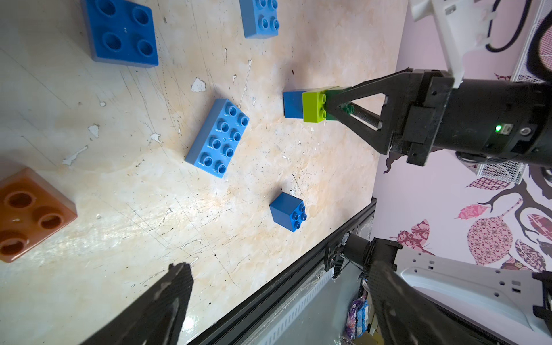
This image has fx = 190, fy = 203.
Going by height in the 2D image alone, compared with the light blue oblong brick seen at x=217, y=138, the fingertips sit lower.
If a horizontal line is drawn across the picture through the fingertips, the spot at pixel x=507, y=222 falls above it.
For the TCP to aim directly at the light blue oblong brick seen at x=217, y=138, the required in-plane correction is 0.05 metres to the left and 0.03 metres up.
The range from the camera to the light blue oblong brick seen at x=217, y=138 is 0.17 metres.
